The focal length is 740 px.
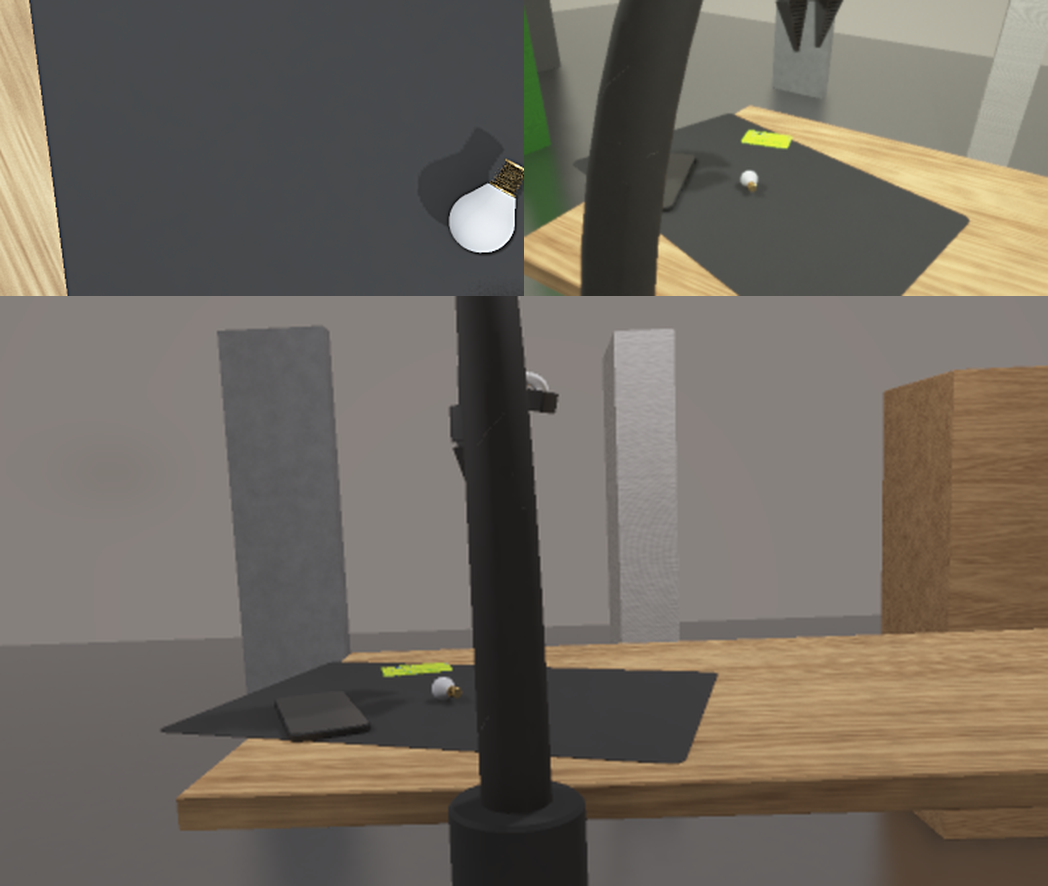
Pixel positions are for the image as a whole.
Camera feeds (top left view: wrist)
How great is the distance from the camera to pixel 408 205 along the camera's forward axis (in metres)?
0.317

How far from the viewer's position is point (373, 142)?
0.312 meters

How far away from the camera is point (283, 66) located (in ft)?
1.000

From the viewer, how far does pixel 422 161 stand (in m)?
0.314

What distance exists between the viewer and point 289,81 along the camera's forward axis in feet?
1.004

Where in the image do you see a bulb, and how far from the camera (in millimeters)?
(487, 211), 295 millimeters

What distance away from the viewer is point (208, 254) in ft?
1.044
